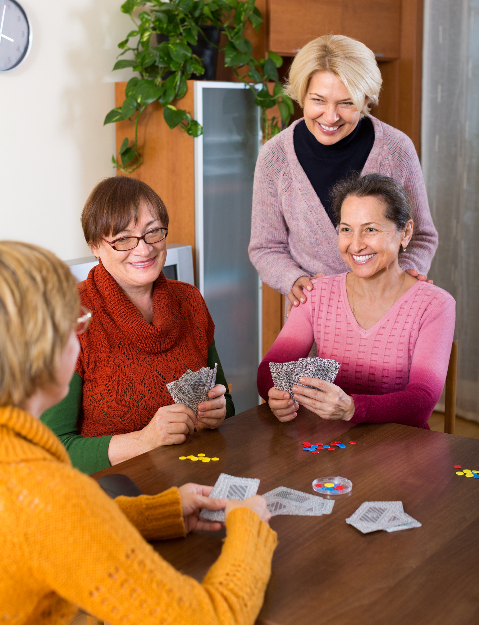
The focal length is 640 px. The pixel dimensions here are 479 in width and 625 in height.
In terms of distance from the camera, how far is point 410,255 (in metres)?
2.32

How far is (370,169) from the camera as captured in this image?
2.31m

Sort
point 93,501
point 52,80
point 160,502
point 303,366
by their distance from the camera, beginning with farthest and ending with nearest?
point 52,80 → point 303,366 → point 160,502 → point 93,501

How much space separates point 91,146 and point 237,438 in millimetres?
2266

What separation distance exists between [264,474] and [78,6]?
2713mm

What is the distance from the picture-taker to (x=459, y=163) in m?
3.93

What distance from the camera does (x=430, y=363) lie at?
1.81m

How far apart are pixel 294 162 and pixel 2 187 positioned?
143 cm

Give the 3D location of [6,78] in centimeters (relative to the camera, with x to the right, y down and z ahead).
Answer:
(-106, -106, 292)

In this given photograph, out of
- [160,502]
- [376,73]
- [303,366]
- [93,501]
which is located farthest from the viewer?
[376,73]

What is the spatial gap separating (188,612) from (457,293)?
357 cm

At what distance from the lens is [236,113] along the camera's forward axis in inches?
136

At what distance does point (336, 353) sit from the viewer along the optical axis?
2.00 m

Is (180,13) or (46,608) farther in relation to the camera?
(180,13)

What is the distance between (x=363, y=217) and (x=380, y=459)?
0.79m

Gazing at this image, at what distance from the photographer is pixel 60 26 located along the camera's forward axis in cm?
309

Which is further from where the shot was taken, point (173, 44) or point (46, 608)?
point (173, 44)

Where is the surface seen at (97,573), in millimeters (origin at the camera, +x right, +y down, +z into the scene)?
(-175, 320, 786)

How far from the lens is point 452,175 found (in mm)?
3979

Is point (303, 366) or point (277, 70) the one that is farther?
point (277, 70)

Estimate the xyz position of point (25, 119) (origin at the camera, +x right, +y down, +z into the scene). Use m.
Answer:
(-1.01, -0.91, 3.03)

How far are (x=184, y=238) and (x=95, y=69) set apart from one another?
98 centimetres

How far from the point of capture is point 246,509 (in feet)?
3.43
